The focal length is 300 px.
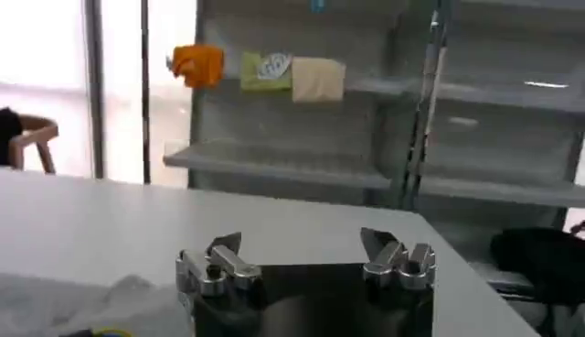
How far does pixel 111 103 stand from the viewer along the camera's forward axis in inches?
69.92

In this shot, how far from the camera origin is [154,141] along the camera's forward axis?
1.777m

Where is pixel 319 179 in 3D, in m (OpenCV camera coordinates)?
(0.091, 0.022, 1.182)

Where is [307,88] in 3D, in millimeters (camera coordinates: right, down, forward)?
(42, -312, 1103)

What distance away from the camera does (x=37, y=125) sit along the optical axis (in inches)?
66.12

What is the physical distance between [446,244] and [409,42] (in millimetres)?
886

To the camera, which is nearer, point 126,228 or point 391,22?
point 126,228

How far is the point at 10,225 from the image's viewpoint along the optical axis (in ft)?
1.424

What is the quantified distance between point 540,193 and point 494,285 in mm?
413

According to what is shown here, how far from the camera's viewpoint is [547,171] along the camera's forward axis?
4.925ft

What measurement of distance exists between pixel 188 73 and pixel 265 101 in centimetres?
45.2

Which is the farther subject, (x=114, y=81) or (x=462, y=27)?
(x=114, y=81)

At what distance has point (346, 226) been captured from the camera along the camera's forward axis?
557 mm

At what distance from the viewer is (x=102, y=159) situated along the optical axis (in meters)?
1.858

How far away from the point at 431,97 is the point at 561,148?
989 millimetres

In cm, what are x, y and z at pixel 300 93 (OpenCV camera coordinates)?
(1.5, -29.2, 110.3)

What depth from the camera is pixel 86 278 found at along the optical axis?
0.336 m

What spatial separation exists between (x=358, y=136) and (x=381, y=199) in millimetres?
363

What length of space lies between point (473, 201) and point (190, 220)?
1.475m

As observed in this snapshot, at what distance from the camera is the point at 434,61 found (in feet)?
3.177

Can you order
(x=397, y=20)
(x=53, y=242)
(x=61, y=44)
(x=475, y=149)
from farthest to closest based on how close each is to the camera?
1. (x=61, y=44)
2. (x=475, y=149)
3. (x=397, y=20)
4. (x=53, y=242)

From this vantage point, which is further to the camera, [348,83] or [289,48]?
[289,48]

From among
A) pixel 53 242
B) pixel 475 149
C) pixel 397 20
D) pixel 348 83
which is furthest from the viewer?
pixel 475 149
